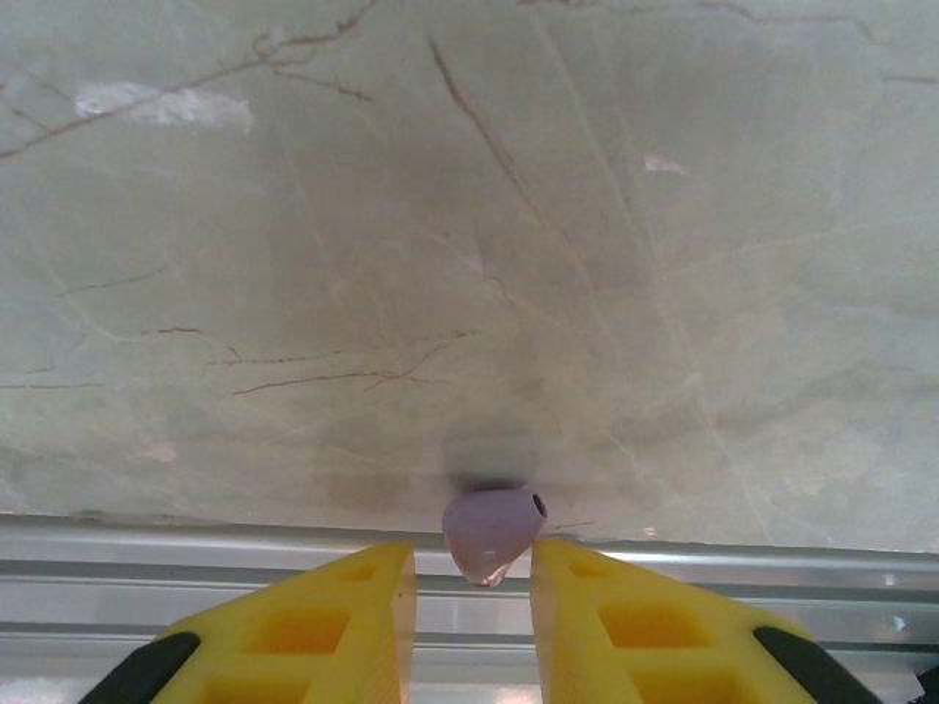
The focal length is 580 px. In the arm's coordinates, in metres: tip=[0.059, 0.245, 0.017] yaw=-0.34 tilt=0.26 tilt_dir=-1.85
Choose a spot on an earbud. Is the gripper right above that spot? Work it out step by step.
Earbud: at (490, 527)
Where the gripper would land: (471, 571)
Error right in the image ≈ 0.003 m
Error up in the image ≈ 0.010 m
Image right, in the arm's axes = (cos(yaw), sin(yaw)) = (cos(-0.34), sin(-0.34)) = (0.943, -0.333)
Image up, in the arm's axes = (-sin(yaw), cos(yaw)) = (0.333, 0.943)
Move = error right · image right + error up · image up = 0.003 · (0.943, -0.333) + 0.010 · (0.333, 0.943) = (0.006, 0.008) m
New position = tip + move = (0.059, 0.245) + (0.006, 0.008) = (0.065, 0.253) m
Length of the move = √(0.006² + 0.008²) = 0.010 m
Lined up (within 0.02 m)? 0.010 < 0.02, so yes
